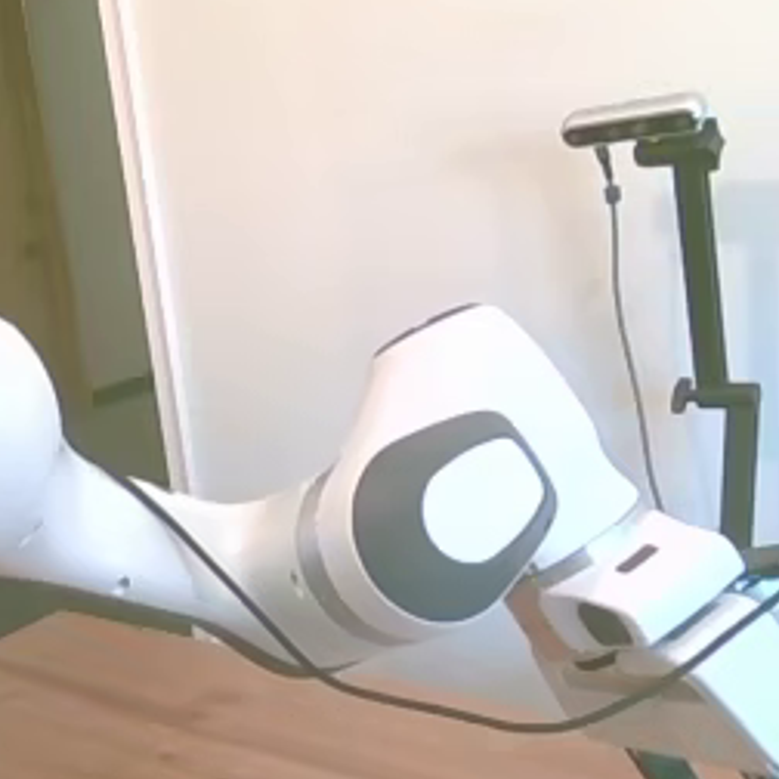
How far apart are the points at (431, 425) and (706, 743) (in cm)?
20.0
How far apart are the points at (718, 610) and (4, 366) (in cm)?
32.7
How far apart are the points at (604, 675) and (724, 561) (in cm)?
11.9
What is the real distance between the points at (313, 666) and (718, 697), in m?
0.195
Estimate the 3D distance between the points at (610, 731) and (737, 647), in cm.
15.3
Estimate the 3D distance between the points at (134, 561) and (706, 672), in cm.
26.2
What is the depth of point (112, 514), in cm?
57.8
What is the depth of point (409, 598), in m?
0.518
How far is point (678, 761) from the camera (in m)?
0.656
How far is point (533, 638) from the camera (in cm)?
60.7
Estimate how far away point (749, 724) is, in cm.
51.7
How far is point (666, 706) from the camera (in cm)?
58.2
